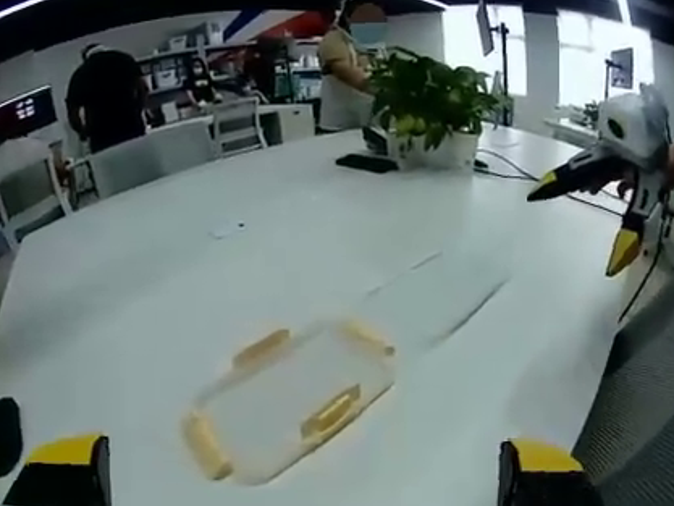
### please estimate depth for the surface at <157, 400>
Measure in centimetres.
about 27.1 centimetres

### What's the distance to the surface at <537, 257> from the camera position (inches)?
about 18.8 inches

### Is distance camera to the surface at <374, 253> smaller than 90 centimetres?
yes

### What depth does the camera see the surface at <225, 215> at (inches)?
about 25.9 inches

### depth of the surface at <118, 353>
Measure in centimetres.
about 32.3 centimetres

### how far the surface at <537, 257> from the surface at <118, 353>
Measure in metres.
about 0.600 metres

